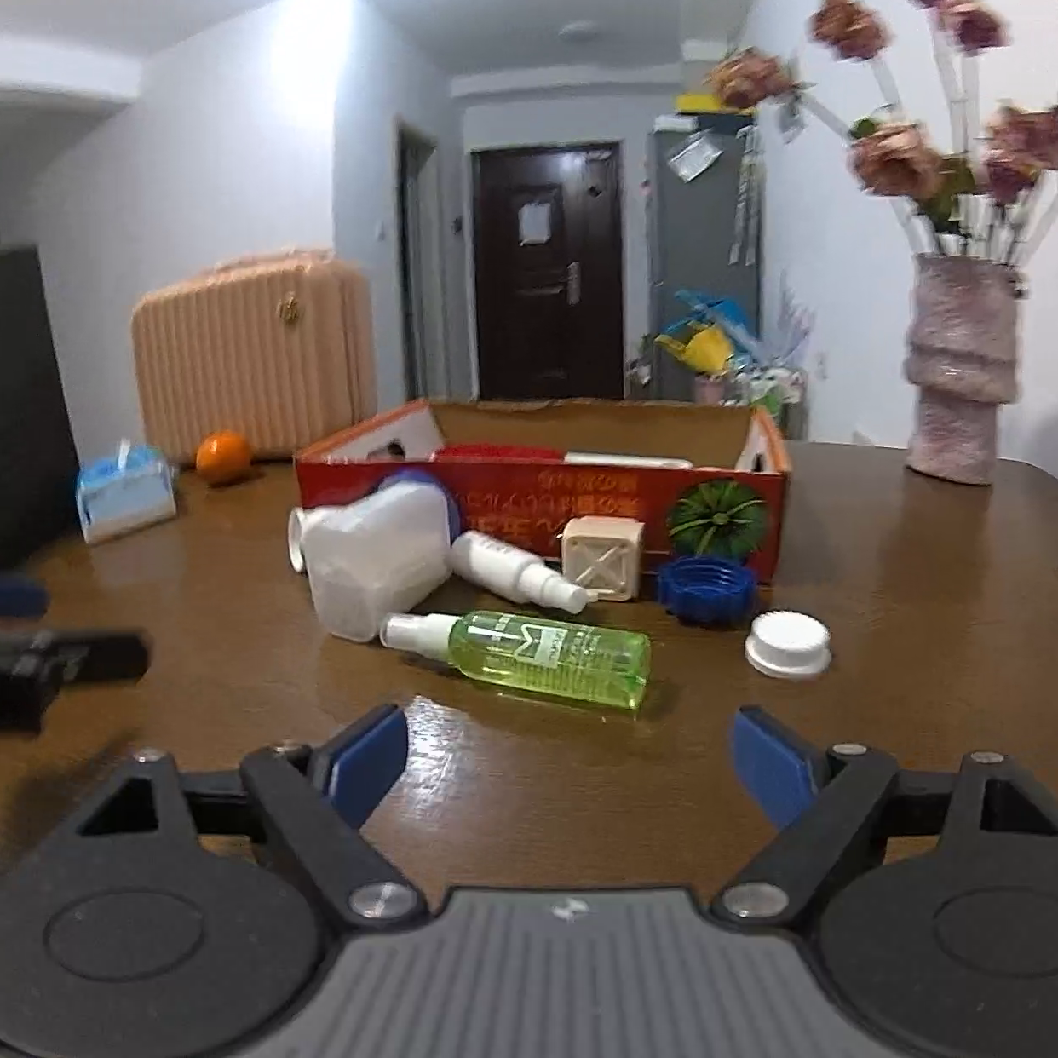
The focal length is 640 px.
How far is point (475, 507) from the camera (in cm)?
39.0
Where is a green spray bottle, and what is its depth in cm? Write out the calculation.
Location: (537, 654)
Opposite edges: (509, 687), (520, 616)
Size in pixels = sqrt((520 - 509)**2 + (687 - 616)**2) = 72 px
Physical size ~ 3.2 cm
Distance = focal length * physical size / size in pixels = 640 * 3.2 / 72 = 28.4 cm
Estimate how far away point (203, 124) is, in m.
2.217
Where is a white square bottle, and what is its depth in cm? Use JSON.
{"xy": [376, 573], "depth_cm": 31.3}
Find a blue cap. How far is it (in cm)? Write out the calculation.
Location: (705, 592)
Opposite edges: (656, 592), (757, 592)
Size in pixels = 757 - 656 = 101 px
Physical size ~ 5.5 cm
Distance = focal length * physical size / size in pixels = 640 * 5.5 / 101 = 34.9 cm
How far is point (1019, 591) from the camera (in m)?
0.353
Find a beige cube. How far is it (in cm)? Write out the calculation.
Location: (603, 558)
Opposite edges: (596, 597), (603, 516)
Size in pixels = sqrt((603 - 596)**2 + (597 - 516)**2) = 81 px
Physical size ~ 4.6 cm
Distance = focal length * physical size / size in pixels = 640 * 4.6 / 81 = 36.3 cm
